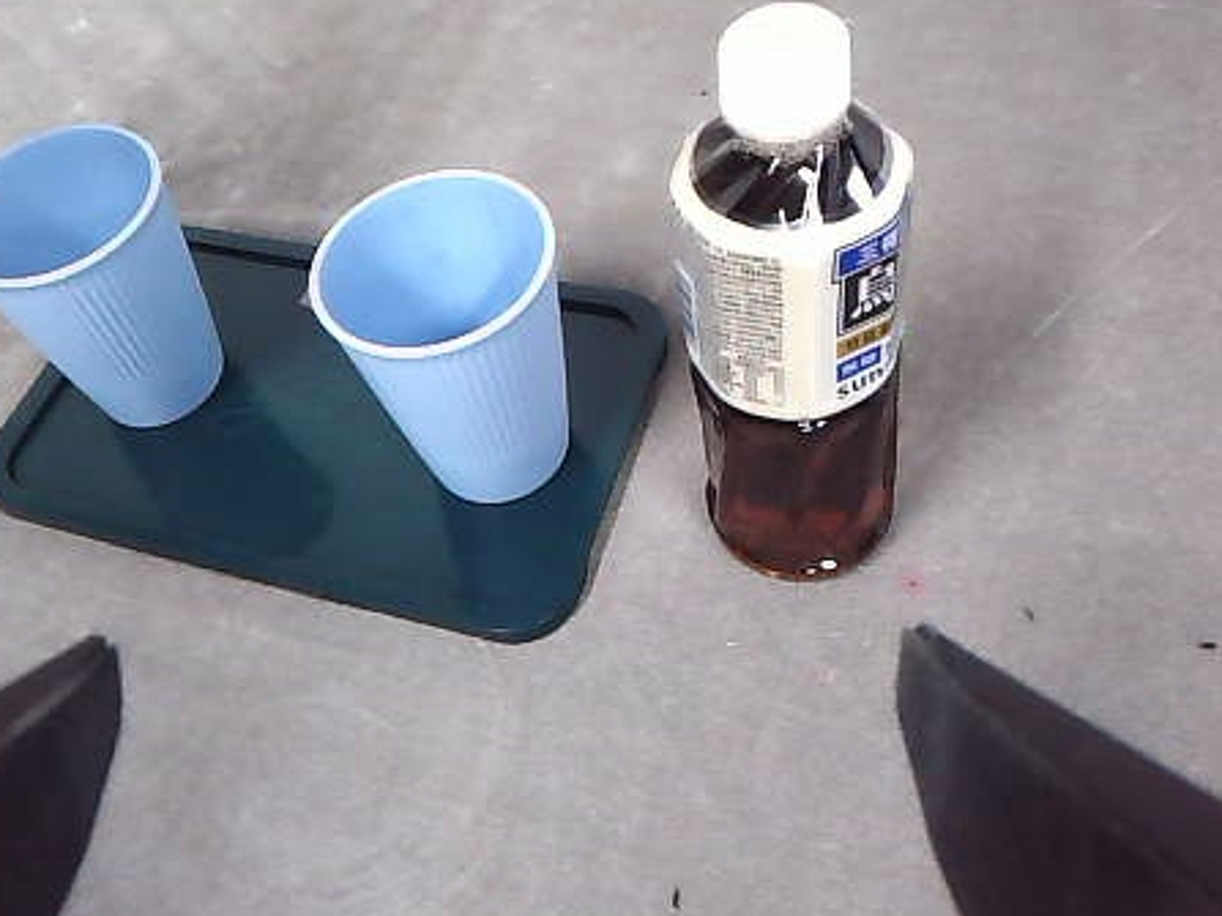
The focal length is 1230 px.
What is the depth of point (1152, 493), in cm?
42.5
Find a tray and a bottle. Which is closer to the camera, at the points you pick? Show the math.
Tray: pixel (282, 482), depth ≈ 49.3 cm
Bottle: pixel (788, 187), depth ≈ 29.8 cm
Depths: 29.8 < 49.3
Closer to the camera: bottle
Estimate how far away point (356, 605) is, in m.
0.456
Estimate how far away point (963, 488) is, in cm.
43.9
